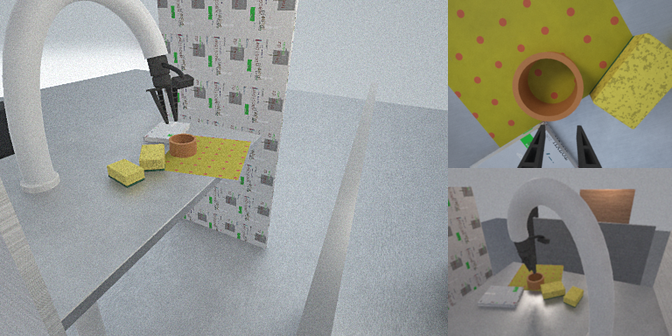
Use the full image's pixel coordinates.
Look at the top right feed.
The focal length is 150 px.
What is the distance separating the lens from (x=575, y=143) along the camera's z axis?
10.27 inches

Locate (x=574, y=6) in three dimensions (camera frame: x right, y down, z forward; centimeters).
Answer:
(2.1, -10.9, 21.2)

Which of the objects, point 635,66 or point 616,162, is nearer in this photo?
point 635,66

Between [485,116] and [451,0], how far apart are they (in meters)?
0.184

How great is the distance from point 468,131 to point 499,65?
0.442 feet

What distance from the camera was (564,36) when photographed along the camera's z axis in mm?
221

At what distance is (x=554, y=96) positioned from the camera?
0.243 meters

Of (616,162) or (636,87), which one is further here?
(616,162)

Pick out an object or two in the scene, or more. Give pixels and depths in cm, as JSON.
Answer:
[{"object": "sponge", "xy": [635, 80], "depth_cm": 19.0}]

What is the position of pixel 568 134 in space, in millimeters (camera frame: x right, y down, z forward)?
(15, 86, 257)

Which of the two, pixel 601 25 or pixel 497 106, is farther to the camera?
pixel 497 106

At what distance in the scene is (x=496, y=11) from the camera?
218 millimetres

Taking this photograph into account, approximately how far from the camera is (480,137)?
267mm

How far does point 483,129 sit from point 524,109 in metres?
0.117

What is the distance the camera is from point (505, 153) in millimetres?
250

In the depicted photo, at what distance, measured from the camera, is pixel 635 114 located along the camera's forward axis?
0.200 metres

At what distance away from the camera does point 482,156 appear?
0.276 meters

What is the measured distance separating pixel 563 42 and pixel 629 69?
9.9cm
